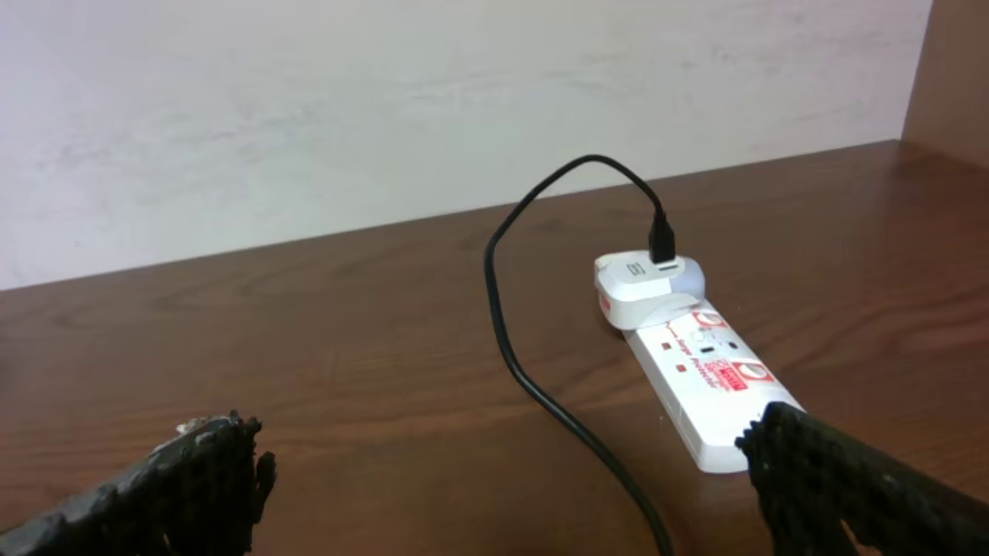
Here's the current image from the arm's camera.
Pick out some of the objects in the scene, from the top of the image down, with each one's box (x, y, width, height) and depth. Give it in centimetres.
1. black cable: [484, 154, 190, 402], 35.0 cm
2. white plug adapter: [595, 250, 110, 81], 34.0 cm
3. white power strip: [595, 252, 207, 221], 29.7 cm

